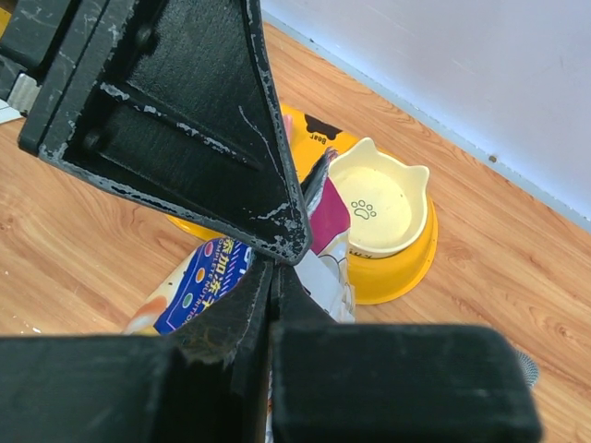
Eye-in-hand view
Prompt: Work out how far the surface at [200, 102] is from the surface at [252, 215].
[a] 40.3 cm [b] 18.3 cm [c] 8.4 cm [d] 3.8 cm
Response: d

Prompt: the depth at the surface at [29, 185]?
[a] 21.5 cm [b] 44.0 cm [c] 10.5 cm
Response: b

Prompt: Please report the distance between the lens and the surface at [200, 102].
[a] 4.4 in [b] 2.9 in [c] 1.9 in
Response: a

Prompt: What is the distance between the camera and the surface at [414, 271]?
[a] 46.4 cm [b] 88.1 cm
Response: a

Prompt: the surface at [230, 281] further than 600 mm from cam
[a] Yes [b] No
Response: b

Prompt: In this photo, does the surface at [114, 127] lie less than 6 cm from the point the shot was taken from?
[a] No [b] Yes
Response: a

